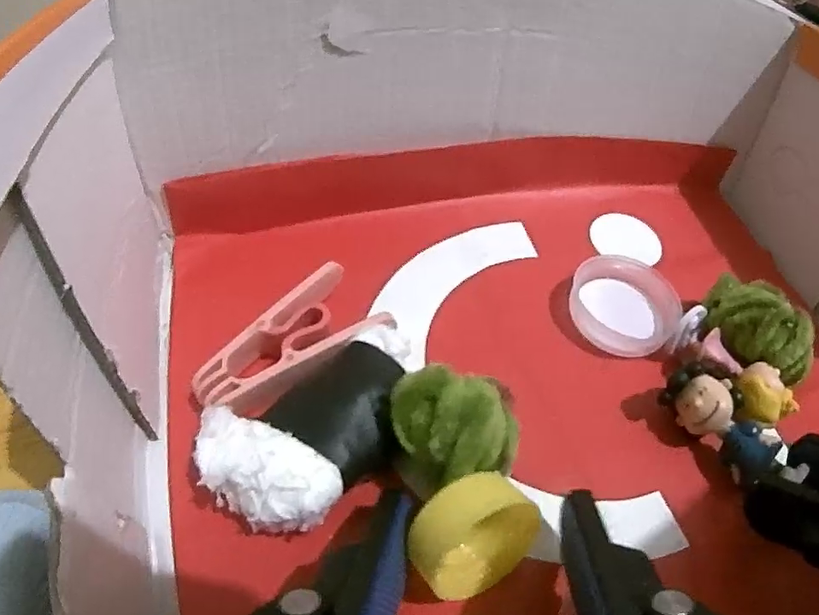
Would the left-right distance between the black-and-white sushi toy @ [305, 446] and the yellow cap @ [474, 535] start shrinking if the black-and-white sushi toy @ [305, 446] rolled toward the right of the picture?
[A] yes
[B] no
[A]
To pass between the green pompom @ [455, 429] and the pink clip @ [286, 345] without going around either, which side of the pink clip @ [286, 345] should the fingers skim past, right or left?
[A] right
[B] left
[A]
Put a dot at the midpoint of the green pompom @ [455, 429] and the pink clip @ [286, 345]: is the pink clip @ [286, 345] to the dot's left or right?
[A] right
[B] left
[B]
